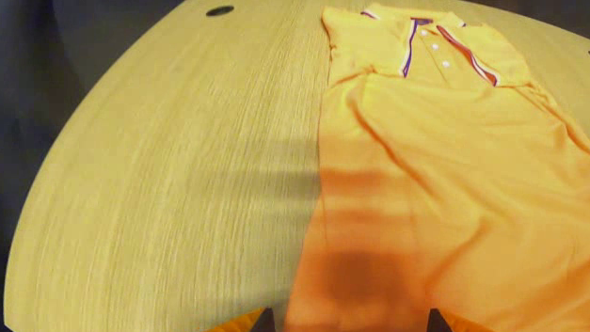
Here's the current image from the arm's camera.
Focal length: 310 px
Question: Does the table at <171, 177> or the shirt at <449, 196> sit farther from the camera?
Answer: Looking at the table at <171, 177> and the shirt at <449, 196>, the one further back is the table.

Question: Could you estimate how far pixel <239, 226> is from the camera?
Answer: Along the camera's viewing axis, pixel <239, 226> is 228 mm out.

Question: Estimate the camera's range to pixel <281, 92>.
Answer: From the look of it, pixel <281, 92> is 320 mm from the camera.

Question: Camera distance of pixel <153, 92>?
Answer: From the look of it, pixel <153, 92> is 359 mm from the camera.

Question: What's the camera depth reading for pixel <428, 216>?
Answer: The distance between the camera and pixel <428, 216> comes out to 208 mm.

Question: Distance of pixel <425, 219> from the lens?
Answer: Pixel <425, 219> is at a depth of 206 mm.

